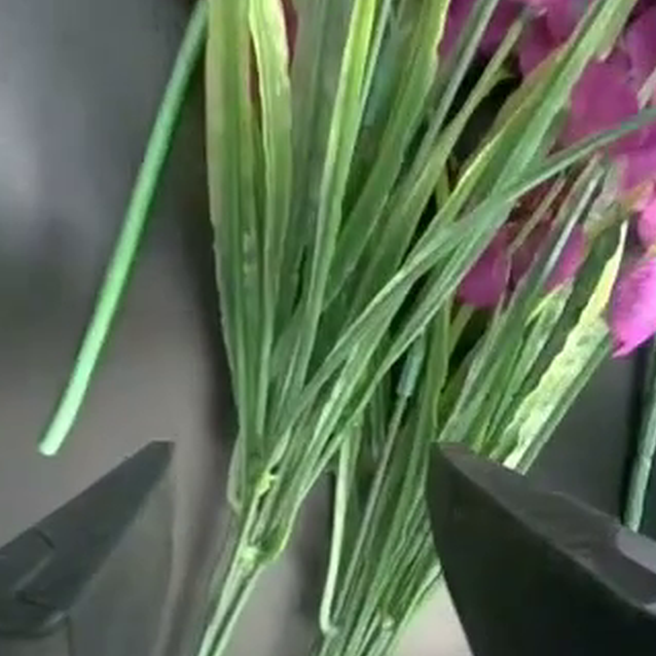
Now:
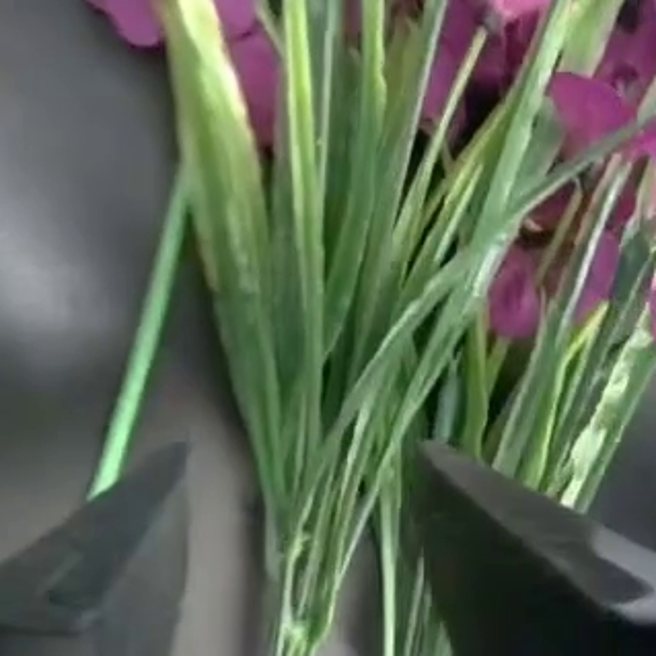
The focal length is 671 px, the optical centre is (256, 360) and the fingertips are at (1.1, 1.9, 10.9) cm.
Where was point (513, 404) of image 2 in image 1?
[469, 369]
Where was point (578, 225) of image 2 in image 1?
[557, 208]
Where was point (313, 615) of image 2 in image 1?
[266, 541]
